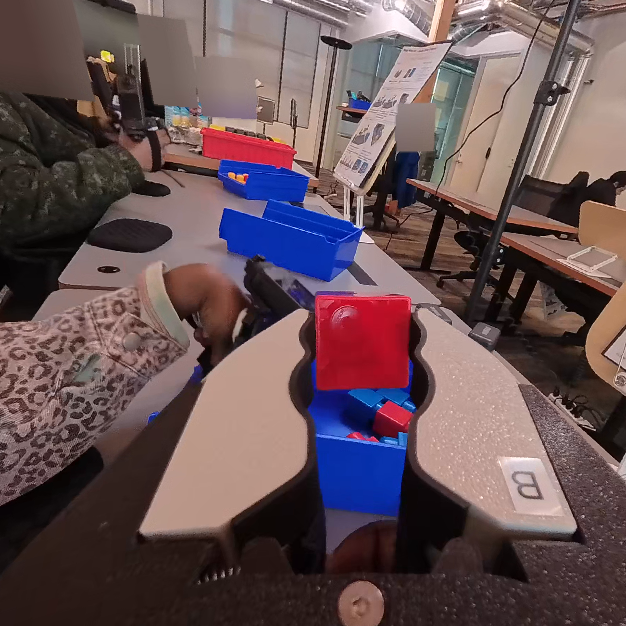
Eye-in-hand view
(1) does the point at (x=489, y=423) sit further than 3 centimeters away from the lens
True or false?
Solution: True
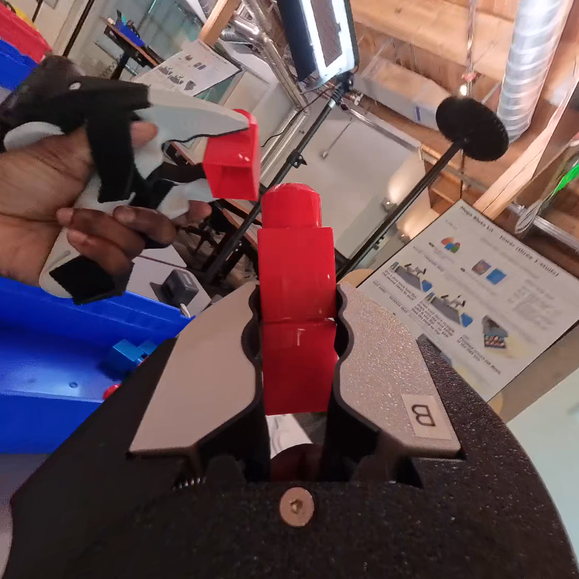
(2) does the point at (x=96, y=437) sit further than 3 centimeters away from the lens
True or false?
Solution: True
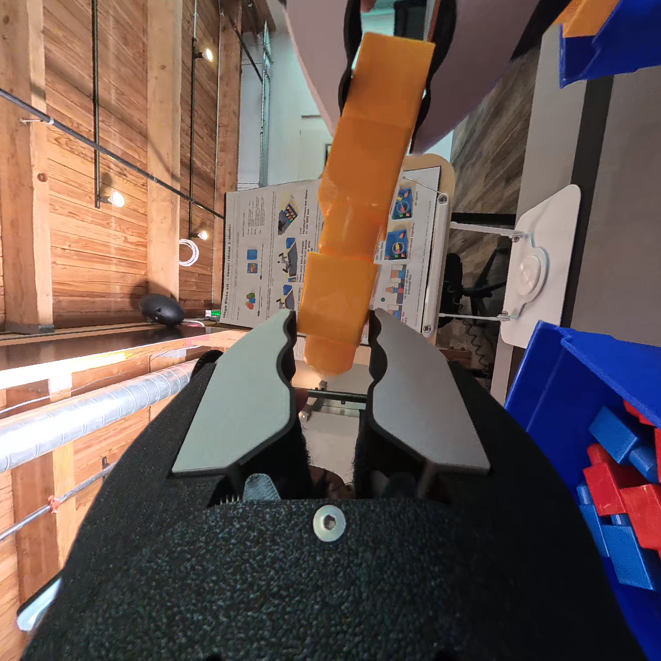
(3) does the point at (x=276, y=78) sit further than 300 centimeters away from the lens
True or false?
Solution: True
